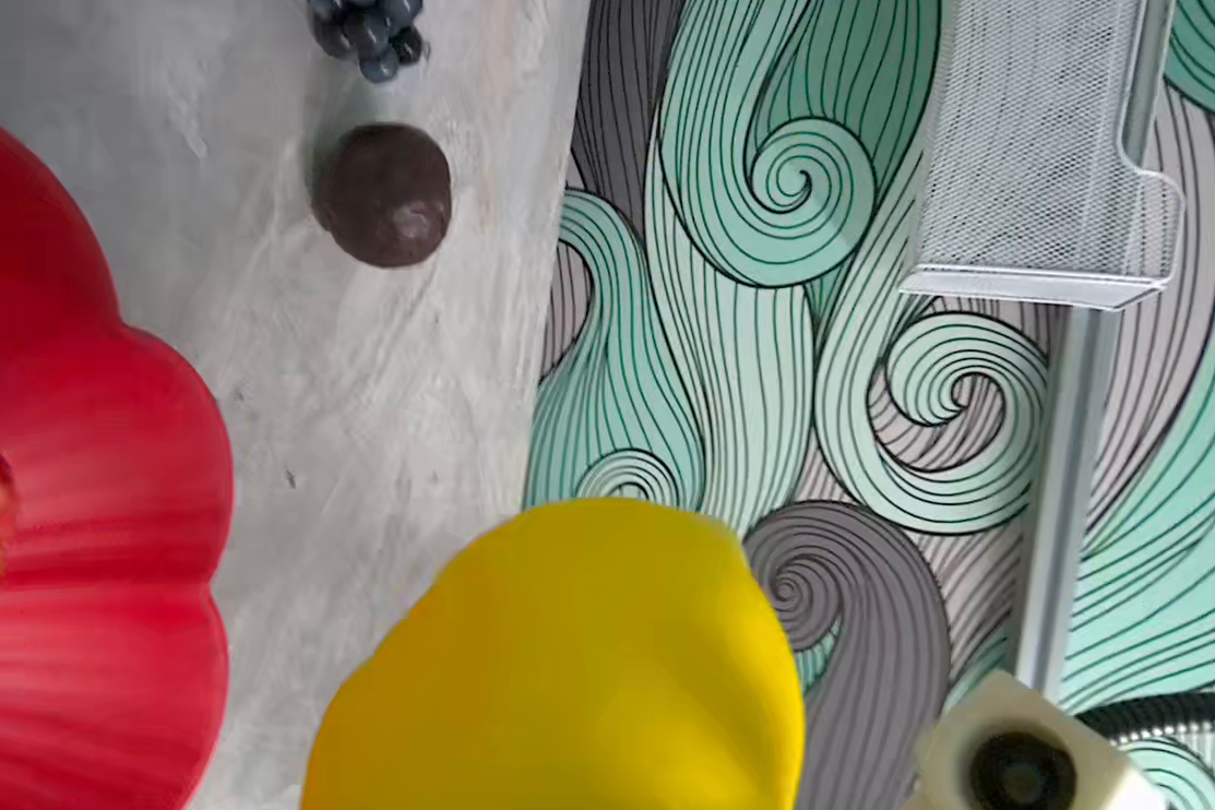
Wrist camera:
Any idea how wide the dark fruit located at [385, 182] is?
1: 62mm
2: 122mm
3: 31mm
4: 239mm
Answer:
1
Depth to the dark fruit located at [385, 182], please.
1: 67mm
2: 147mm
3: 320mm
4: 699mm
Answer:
3
